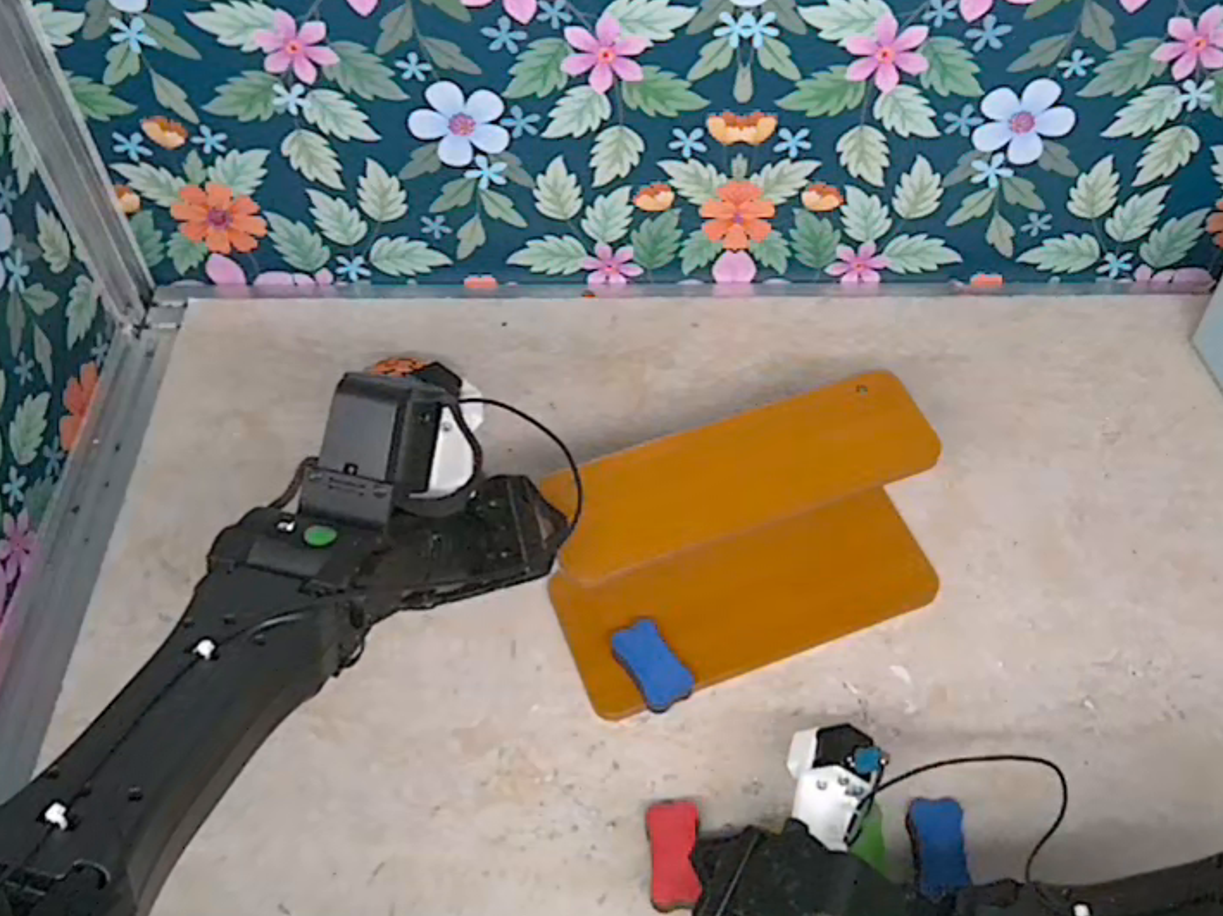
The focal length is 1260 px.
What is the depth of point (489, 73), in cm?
108.5
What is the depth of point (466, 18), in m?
1.05
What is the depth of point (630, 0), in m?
1.03
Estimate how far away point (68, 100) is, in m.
1.10
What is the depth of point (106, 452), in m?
1.16
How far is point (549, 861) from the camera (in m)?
0.88
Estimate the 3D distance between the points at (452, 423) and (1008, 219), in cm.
70.6
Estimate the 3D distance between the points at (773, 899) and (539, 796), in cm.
30.0
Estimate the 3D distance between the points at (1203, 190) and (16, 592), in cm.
112.2
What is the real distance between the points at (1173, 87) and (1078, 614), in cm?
46.8
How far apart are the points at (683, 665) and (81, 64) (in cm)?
71.0
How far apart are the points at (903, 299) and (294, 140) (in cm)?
58.9
